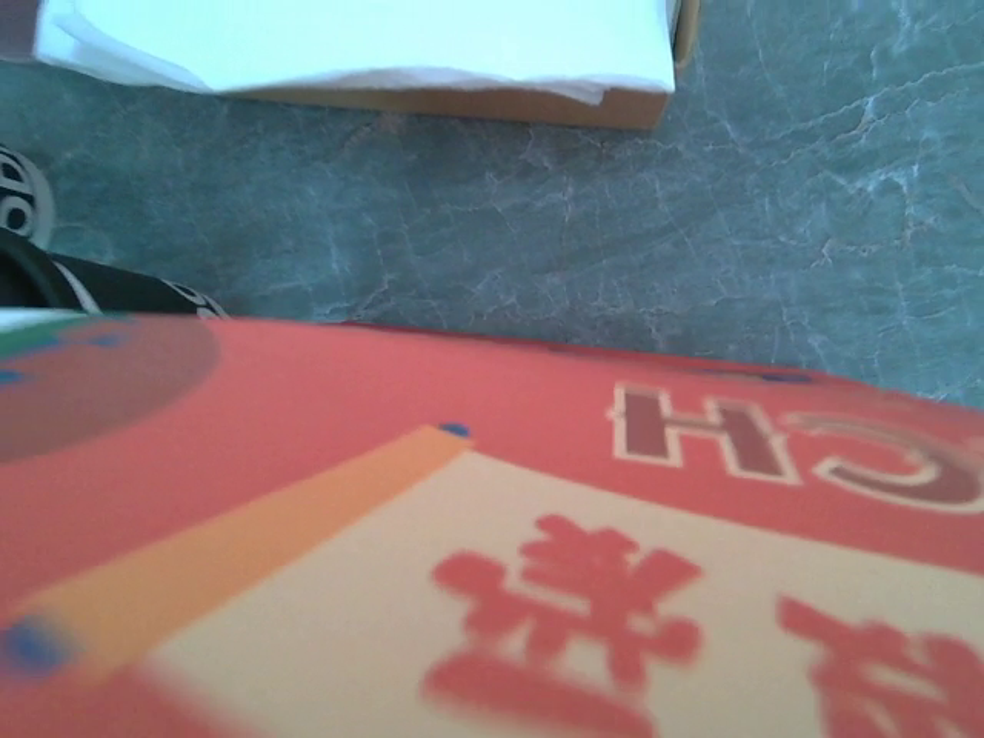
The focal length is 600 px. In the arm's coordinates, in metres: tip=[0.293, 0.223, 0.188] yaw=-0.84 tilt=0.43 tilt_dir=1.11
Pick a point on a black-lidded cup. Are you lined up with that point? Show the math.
Black-lidded cup: pixel (39, 277)
Going straight down, the gripper lands at: (565, 423)
Gap right in the image ≈ -0.145 m
Gap up in the image ≈ 0.056 m
Image right, in the arm's axes = (cos(yaw), sin(yaw)) = (cos(-0.84), sin(-0.84)) = (0.667, -0.745)
Image up, in the arm's axes = (-sin(yaw), cos(yaw)) = (0.745, 0.667)
Move = gap right · image right + gap up · image up = -0.145 · (0.667, -0.745) + 0.056 · (0.745, 0.667) = (-0.055, 0.145) m
New position = tip + move = (0.293, 0.223) + (-0.055, 0.145) = (0.238, 0.368) m
Distance to move = √((-0.055)² + 0.145²) = 0.155 m
Lined up (within 0.02 m)? 0.155 ≥ 0.02, so no
